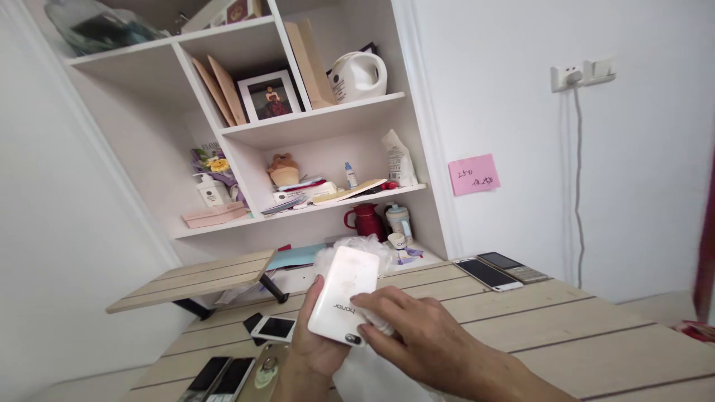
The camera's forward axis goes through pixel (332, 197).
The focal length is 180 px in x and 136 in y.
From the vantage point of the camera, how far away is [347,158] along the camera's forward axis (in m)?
0.863

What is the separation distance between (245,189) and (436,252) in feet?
2.423

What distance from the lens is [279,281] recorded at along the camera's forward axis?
698 mm

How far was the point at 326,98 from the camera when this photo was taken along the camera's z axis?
50.5 centimetres

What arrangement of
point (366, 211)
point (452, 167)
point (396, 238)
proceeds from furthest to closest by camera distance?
point (366, 211)
point (396, 238)
point (452, 167)

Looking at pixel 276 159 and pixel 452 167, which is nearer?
pixel 452 167

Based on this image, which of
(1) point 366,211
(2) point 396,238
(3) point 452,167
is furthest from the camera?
(1) point 366,211

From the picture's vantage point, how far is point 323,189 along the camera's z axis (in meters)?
0.748

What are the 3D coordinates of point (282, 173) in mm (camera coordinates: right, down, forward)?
(-213, -138, 755)

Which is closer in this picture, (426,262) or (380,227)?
(426,262)

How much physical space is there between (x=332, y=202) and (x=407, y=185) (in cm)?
25.6

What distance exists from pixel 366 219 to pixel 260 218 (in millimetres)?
475

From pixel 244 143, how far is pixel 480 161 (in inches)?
33.35

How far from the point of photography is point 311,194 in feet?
2.436

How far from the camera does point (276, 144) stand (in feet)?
2.628

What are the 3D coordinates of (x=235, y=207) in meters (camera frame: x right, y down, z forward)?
(-0.372, 0.048, 0.679)

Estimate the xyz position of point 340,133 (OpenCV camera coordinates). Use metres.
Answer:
(0.037, -0.388, 0.809)

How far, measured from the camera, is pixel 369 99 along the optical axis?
50.0 centimetres

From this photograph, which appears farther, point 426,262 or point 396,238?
point 396,238

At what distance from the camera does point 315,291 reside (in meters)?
0.252

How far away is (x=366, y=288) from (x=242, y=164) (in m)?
0.581

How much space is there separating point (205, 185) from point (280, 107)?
20.42 inches

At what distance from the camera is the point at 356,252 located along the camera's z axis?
0.312m
